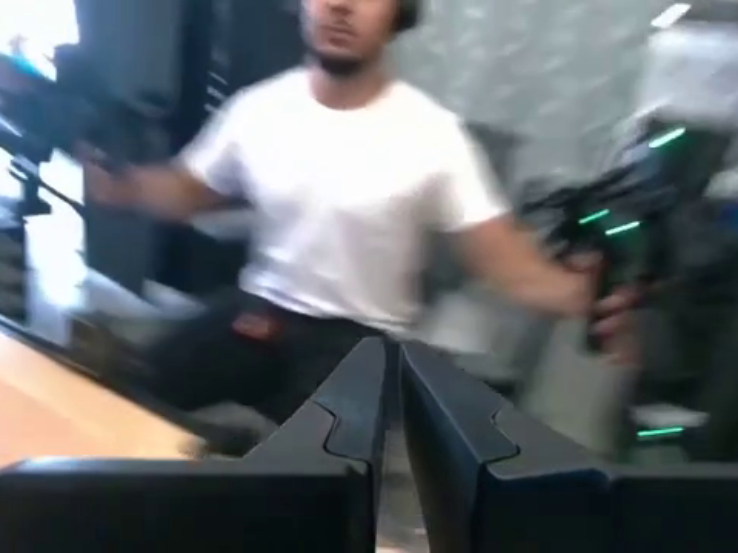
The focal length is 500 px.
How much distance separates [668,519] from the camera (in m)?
0.036

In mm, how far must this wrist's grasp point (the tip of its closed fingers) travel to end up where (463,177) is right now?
520

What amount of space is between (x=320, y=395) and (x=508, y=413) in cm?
2.8

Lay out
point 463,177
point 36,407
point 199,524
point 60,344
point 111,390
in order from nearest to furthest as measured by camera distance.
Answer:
1. point 199,524
2. point 36,407
3. point 111,390
4. point 60,344
5. point 463,177

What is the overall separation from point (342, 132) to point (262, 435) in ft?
1.270

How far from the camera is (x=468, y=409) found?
72 millimetres

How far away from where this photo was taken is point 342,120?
61.8 centimetres

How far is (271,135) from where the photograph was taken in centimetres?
64.5

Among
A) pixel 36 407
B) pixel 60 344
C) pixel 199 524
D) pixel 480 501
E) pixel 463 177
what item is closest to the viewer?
pixel 199 524

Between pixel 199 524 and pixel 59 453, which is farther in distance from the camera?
pixel 59 453

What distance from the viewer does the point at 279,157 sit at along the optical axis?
25.20 inches

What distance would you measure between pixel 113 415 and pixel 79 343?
0.092 metres

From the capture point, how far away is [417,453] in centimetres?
9.3

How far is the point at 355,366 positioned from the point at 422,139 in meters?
0.549

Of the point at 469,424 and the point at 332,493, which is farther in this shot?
the point at 469,424

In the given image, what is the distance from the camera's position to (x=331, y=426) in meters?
0.066

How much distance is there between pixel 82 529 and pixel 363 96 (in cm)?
62.5

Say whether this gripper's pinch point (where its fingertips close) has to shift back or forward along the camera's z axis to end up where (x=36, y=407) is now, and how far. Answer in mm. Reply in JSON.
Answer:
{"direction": "forward", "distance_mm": 251}

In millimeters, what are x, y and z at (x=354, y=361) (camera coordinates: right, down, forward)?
(-3, 16, 93)

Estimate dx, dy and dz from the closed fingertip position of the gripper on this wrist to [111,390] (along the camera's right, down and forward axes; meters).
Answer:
(-0.217, 0.074, 0.288)

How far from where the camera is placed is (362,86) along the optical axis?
23.92 inches

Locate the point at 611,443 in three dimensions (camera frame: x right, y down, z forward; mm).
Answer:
(219, 152, 458)

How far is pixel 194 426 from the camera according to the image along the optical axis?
1.230 ft

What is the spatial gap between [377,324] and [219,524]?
645 millimetres

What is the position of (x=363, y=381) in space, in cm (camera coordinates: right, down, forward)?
(-0.1, 1.7, 8.2)

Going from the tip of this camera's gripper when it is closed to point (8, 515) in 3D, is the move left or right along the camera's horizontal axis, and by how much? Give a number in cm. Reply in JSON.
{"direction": "left", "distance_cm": 3.1}
